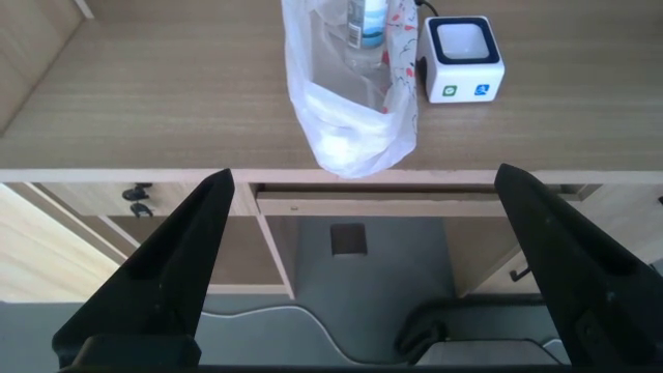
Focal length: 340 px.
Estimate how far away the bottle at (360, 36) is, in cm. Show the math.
Physical size ≈ 5.0 cm
Endpoints: (347, 36), (383, 37)
Size in pixels = √((383 − 347)² + (37 − 36)²) = 36 px
Distance from the camera = focal length × physical size ÷ size in pixels = 340 × 5.0 ÷ 36 = 47.2 cm
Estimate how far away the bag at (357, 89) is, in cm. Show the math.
Physical size ≈ 13.0 cm
Endpoints: (288, 89), (415, 89)
Size in pixels = 415 − 288 = 127 px
Distance from the camera = focal length × physical size ÷ size in pixels = 340 × 13.0 ÷ 127 = 34.8 cm
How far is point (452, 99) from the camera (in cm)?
47.2
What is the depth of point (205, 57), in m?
0.535
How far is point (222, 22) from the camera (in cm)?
58.9
